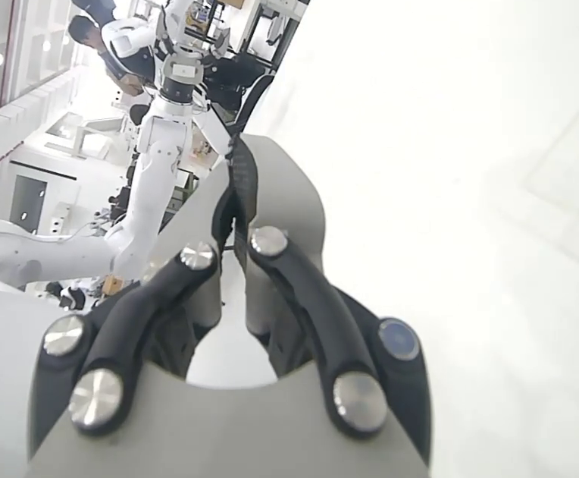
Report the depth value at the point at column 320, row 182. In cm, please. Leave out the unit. 45.9
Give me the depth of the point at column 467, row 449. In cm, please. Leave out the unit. 24.7
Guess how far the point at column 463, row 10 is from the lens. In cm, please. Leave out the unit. 29.6
